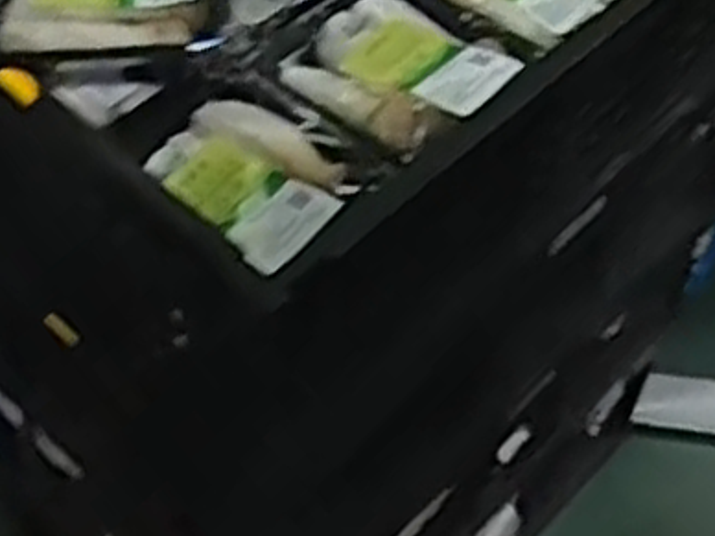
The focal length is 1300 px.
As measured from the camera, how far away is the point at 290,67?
2.702 ft

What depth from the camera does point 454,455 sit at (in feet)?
3.168

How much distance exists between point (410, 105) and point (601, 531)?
71.0cm

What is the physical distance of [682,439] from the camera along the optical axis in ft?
4.773

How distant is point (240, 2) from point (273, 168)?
15.0 cm

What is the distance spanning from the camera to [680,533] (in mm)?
1389

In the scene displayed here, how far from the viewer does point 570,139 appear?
2.776ft

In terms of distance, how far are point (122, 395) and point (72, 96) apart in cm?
21.5

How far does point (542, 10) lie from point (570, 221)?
143 mm

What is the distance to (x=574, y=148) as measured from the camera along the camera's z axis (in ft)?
2.796

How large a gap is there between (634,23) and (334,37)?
0.205m

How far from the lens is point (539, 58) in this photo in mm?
804

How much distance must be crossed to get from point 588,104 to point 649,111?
0.086m

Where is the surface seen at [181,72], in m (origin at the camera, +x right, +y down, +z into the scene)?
(-0.109, -0.121, 0.797)

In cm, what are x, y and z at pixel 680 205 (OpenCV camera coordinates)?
(27.0, -5.3, 108.5)

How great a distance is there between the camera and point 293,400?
794 mm

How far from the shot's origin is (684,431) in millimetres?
1474

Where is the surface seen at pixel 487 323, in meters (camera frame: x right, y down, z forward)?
(0.086, 0.036, 0.861)
